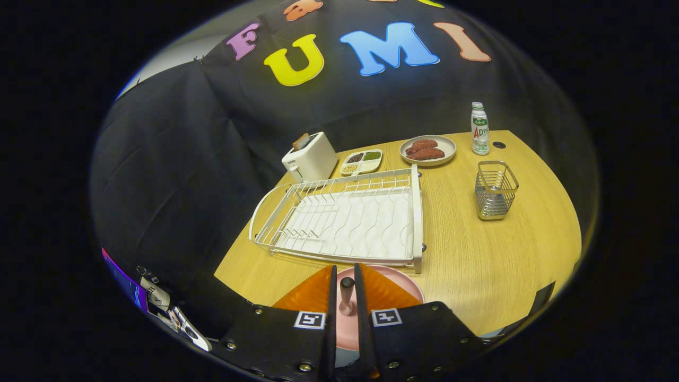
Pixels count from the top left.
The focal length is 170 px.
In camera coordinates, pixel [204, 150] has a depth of 68.7 centimetres.
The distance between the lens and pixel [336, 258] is 30.8 centimetres.
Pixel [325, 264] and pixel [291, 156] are 39.7 centimetres apart.
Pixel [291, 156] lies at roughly 53.8 centimetres from the camera.
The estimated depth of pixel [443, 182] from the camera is 39.6 centimetres.
